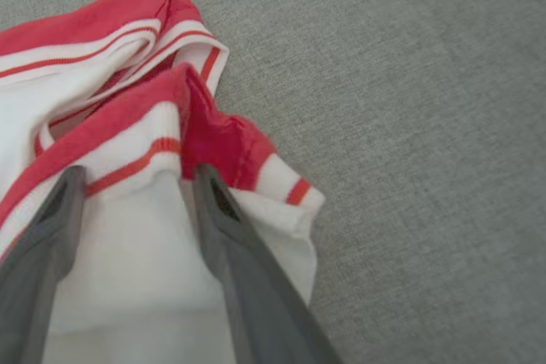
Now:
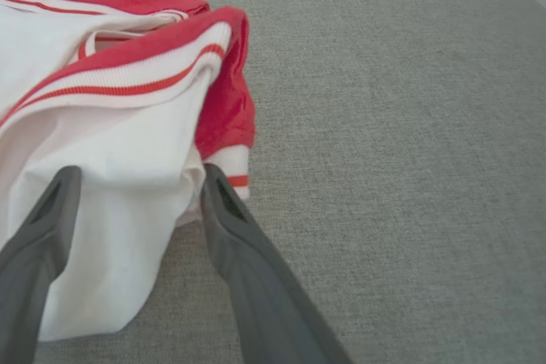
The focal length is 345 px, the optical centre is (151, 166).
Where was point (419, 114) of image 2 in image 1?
[524, 63]
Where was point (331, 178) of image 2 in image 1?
[441, 212]
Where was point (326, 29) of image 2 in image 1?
out of view
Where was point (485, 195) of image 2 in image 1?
out of view
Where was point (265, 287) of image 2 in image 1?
on the gripper
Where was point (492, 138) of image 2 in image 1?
out of view
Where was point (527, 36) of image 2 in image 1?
out of view
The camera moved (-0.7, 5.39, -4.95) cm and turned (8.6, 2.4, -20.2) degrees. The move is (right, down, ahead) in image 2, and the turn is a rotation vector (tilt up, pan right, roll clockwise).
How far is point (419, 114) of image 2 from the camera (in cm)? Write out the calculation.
Same point in image 1: (524, 63)
Lens distortion: too large to triangulate
Depth ≈ 17.0 cm
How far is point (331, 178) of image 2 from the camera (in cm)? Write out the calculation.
Same point in image 1: (441, 212)
Lens distortion: too large to triangulate
Depth ≈ 15.3 cm
